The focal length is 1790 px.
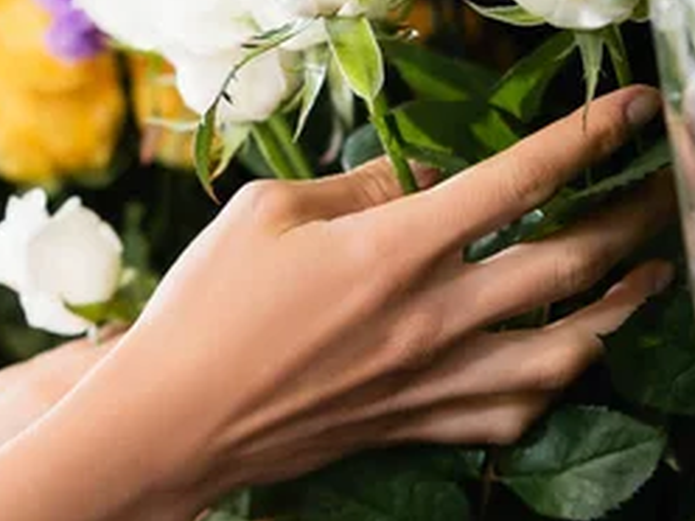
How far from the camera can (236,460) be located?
480 mm

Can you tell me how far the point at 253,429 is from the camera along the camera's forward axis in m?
0.47

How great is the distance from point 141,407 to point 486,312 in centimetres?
9

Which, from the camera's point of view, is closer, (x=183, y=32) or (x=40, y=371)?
(x=183, y=32)

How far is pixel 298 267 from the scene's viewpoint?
1.51 feet

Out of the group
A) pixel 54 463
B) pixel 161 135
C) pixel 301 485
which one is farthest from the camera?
pixel 161 135

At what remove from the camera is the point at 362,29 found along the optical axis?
443 mm

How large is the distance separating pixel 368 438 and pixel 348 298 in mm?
60

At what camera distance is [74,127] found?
0.74 meters

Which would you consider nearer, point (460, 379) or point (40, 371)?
point (460, 379)

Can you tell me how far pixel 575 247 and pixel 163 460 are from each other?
121 mm

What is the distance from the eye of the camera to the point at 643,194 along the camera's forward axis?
0.48m

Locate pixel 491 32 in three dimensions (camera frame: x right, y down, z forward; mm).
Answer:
(52, -83, 653)

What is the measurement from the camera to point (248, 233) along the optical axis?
0.47 m

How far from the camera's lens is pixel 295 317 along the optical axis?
46cm

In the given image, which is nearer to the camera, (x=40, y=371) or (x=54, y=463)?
(x=54, y=463)

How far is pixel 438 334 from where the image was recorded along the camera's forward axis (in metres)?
0.47

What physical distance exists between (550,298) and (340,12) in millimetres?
96

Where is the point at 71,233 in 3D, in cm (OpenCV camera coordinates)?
(-8, -1, 54)

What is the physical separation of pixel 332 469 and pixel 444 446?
0.03m

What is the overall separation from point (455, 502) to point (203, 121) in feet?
0.43

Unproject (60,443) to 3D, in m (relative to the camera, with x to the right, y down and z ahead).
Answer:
(-0.07, 0.05, 0.46)

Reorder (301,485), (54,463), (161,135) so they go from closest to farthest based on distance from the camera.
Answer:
(54,463) < (301,485) < (161,135)
